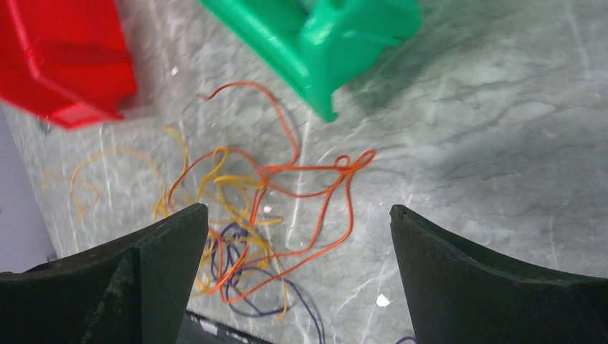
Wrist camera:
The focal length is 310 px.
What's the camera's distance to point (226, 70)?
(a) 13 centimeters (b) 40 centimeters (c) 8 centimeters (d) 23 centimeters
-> (d) 23 centimeters
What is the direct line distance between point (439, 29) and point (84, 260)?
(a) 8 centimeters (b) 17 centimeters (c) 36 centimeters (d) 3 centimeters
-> (b) 17 centimeters
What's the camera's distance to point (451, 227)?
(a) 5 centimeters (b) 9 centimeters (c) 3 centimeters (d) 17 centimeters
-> (d) 17 centimeters
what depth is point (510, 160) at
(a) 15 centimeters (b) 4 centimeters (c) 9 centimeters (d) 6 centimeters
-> (a) 15 centimeters
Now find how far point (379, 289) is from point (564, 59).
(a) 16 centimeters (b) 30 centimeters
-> (a) 16 centimeters
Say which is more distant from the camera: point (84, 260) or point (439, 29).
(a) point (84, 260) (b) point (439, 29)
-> (b) point (439, 29)
